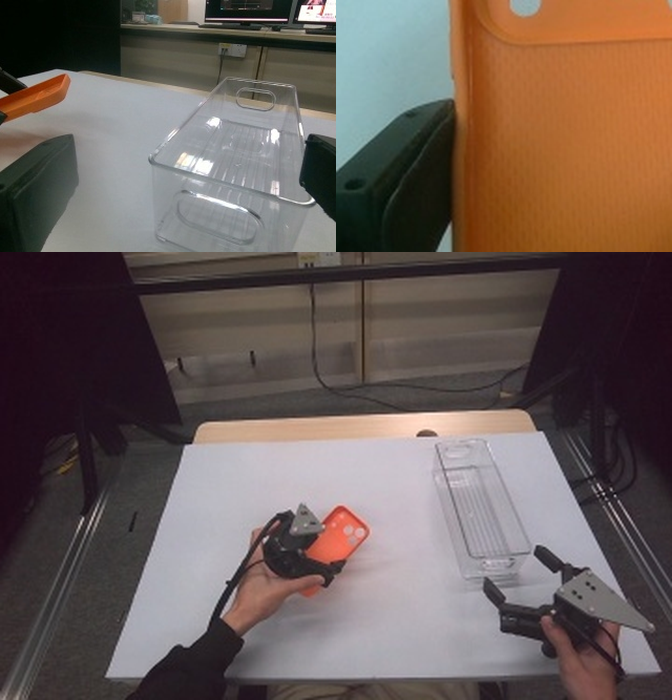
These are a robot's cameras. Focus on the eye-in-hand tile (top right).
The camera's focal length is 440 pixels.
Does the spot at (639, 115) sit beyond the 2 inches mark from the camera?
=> Yes.
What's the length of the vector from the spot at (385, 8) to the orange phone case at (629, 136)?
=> Approx. 5.8 inches.
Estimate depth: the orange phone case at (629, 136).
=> Approx. 3.5 inches.
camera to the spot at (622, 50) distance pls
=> Approx. 3.6 inches.
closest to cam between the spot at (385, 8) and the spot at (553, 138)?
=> The spot at (553, 138).
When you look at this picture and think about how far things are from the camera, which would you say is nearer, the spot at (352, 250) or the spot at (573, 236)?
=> The spot at (352, 250).
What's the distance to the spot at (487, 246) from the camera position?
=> Approx. 3.6 inches.
